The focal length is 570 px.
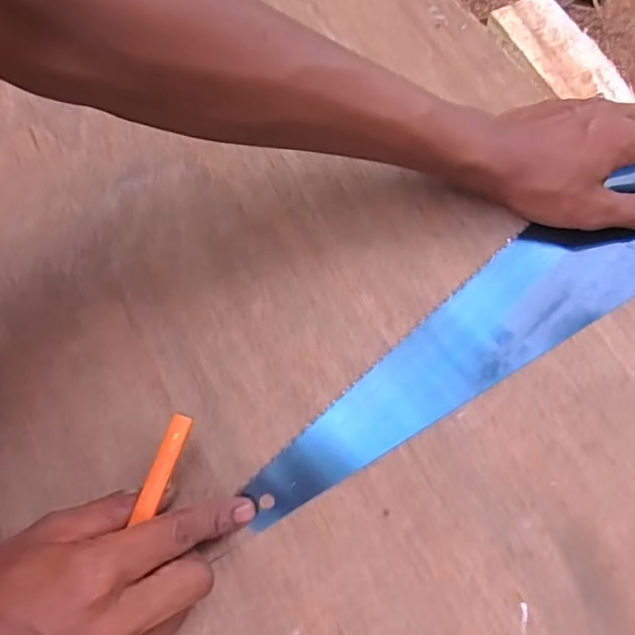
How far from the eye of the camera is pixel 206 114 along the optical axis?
0.28 m

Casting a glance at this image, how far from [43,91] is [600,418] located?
0.34 metres

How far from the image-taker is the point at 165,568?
0.987 feet

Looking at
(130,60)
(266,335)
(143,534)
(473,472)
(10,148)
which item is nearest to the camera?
(130,60)

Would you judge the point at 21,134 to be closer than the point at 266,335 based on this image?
No

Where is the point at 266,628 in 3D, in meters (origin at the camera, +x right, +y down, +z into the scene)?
(-0.025, 0.164, 0.319)

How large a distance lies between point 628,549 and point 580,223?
19.2 cm

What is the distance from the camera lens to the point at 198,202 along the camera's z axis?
40.0cm

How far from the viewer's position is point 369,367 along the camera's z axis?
0.35 m

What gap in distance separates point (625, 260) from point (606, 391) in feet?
0.30

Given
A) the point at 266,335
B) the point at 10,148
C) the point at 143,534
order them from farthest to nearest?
the point at 10,148 > the point at 266,335 > the point at 143,534

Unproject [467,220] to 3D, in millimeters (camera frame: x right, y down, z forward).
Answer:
(103, -66, 376)

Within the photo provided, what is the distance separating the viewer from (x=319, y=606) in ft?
1.04

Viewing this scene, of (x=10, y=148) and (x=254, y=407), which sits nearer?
(x=254, y=407)

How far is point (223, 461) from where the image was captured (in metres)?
0.35

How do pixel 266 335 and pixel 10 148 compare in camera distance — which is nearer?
pixel 266 335

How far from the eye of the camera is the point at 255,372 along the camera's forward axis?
363mm

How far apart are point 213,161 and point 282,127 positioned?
0.12 m

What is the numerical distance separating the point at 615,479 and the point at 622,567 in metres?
0.04

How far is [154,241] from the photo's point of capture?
0.40 meters

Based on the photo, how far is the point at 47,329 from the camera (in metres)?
0.39

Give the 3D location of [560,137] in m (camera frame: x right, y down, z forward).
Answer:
(0.151, -0.112, 0.334)

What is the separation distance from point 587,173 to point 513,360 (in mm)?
126
